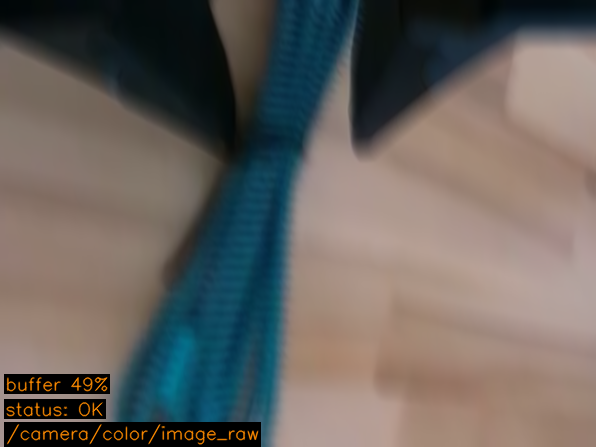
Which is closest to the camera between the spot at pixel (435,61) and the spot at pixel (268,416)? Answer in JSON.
{"value": "spot at pixel (435,61)"}

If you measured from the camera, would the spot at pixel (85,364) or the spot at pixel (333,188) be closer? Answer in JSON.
{"value": "spot at pixel (85,364)"}

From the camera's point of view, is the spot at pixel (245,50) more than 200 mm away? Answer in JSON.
{"value": false}

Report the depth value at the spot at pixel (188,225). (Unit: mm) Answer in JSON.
{"value_mm": 106}

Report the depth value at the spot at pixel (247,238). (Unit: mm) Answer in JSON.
{"value_mm": 101}

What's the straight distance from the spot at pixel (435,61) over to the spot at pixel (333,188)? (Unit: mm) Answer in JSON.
{"value_mm": 61}

